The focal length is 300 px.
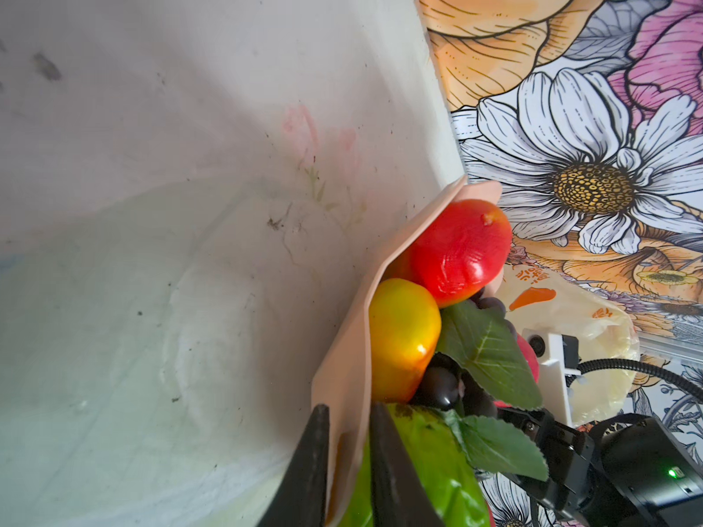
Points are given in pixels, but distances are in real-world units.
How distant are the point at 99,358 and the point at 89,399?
0.01 metres

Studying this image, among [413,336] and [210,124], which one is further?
[413,336]

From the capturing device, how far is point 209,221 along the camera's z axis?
0.11 meters

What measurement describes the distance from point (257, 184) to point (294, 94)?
0.144ft

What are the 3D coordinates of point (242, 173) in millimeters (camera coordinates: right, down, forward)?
(-44, -34, 119)

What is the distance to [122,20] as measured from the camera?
0.267 feet

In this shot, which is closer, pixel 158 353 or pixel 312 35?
pixel 158 353

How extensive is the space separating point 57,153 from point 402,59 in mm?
197

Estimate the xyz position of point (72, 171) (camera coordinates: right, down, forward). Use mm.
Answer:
(-75, -23, 79)

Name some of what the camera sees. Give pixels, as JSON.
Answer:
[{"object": "green fruit", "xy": [420, 466]}, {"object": "bowl", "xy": [345, 365]}]

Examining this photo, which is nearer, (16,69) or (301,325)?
(16,69)

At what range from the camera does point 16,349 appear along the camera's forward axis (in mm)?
77

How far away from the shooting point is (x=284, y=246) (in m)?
0.14

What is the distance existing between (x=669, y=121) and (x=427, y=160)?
0.21 metres

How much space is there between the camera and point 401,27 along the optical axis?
19.4cm

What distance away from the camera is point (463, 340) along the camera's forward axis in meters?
0.19

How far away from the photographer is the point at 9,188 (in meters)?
0.07

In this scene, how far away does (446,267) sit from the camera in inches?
6.58
